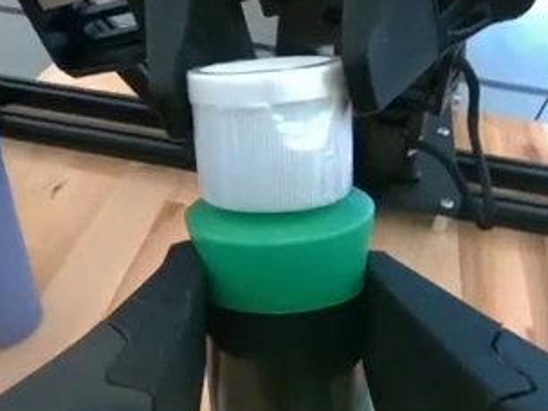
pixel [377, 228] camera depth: 18.2 in
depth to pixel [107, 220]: 17.4 in
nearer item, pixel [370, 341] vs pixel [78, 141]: pixel [370, 341]
